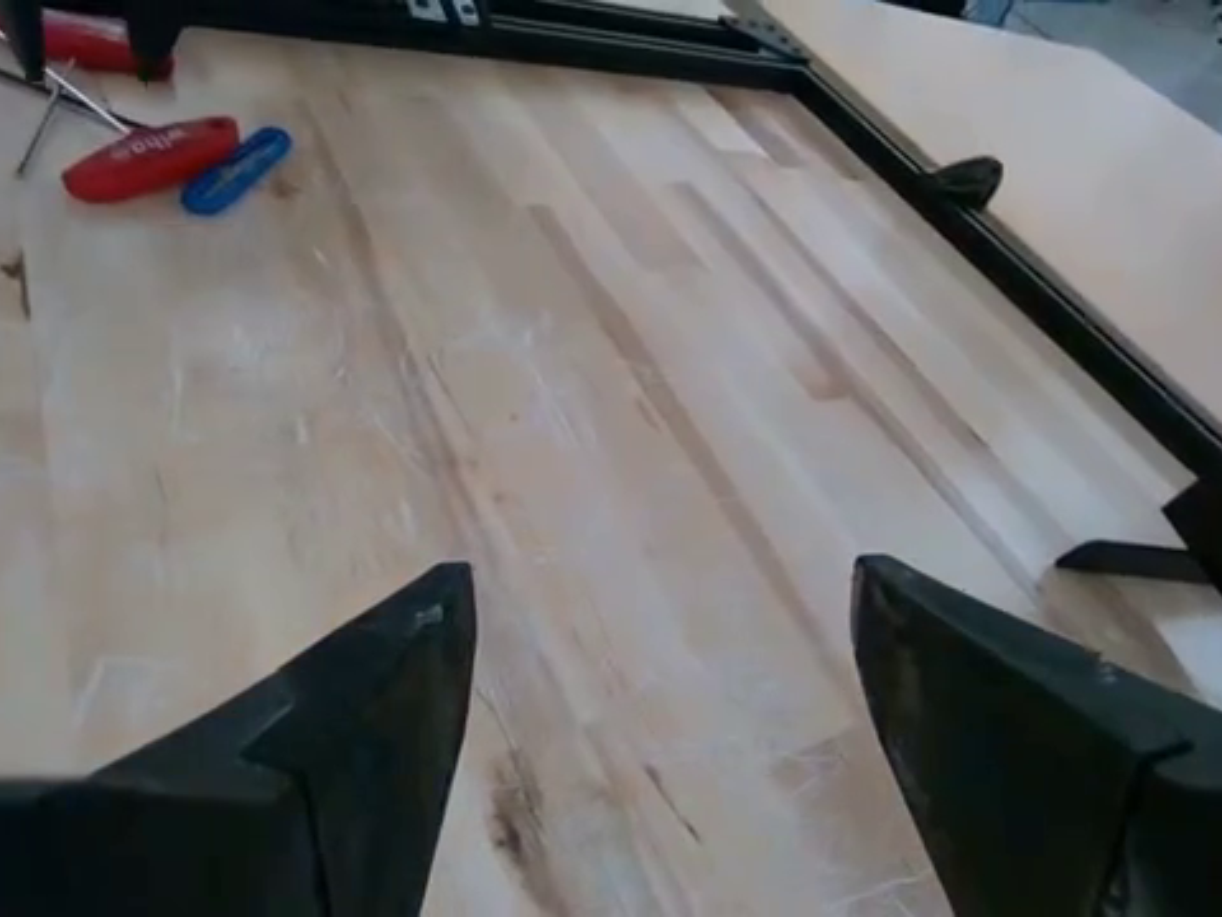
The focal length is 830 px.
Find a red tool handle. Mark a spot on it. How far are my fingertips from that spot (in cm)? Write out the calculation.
Where the fingertips would meet: pixel (673, 592), depth ≈ 10.9 cm
Red tool handle: pixel (156, 156), depth ≈ 34.1 cm
Forward = object depth - fingertip depth = 34.1 - 10.9 = 23.2 cm
Right of the fingertips ≈ -19.1 cm
Down from the fingertips ≈ -14.1 cm
Straight-line distance = √(forward² + right² + down²) = √(23.2² + (-19.1)² + (-14.1)²) = 33.2 cm
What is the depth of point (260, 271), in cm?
33.5
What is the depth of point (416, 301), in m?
0.352
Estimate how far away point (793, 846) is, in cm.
24.0
